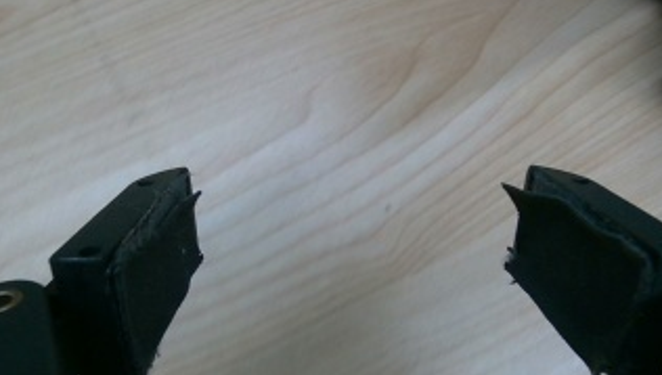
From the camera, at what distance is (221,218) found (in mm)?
166

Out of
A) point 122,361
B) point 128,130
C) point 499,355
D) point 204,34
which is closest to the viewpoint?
point 122,361

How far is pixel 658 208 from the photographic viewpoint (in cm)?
17.9

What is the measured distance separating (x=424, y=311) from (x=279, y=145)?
82 millimetres

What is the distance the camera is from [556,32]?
21.0 cm

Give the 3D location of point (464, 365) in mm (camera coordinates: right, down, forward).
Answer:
(45, 60, 151)

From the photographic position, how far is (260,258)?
6.35 inches

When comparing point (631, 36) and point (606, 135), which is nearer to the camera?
point (606, 135)

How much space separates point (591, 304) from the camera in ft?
0.265

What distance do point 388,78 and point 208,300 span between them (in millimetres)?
115

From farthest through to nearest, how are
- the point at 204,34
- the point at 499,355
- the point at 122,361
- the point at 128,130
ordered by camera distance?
the point at 204,34 → the point at 128,130 → the point at 499,355 → the point at 122,361

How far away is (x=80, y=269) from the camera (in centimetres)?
6.9

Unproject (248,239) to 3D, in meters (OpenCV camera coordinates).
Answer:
(-0.030, 0.019, 0.163)

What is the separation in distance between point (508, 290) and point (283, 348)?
0.270 ft

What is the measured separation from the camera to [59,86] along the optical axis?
0.183m

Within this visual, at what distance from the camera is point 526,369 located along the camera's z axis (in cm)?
15.2

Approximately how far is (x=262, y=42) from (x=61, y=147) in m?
0.091

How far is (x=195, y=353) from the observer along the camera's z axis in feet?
0.484

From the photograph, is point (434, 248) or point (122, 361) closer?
point (122, 361)

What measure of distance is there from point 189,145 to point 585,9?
191 millimetres

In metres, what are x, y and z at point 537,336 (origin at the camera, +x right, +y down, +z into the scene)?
(0.072, 0.052, 0.157)

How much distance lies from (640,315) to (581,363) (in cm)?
9.8

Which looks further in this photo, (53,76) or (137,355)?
(53,76)
